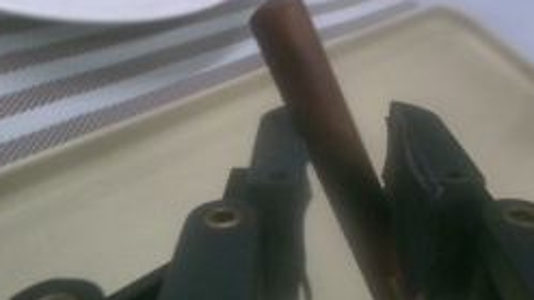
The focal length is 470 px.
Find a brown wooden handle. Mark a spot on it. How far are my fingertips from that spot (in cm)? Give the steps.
Where the fingertips would meet: pixel (340, 145), depth ≈ 11.4 cm
Brown wooden handle: pixel (292, 48), depth ≈ 8.2 cm
Ahead = object depth - fingertip depth = 8.2 - 11.4 = -3.2 cm
Right of the fingertips ≈ -1.1 cm
Down from the fingertips ≈ -1.9 cm
Straight-line distance = √(ahead² + right² + down²) = √((-3.2)² + (-1.1)² + (-1.9)²) = 3.9 cm
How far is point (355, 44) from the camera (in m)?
0.293
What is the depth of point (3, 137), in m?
0.176
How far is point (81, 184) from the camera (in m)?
0.172
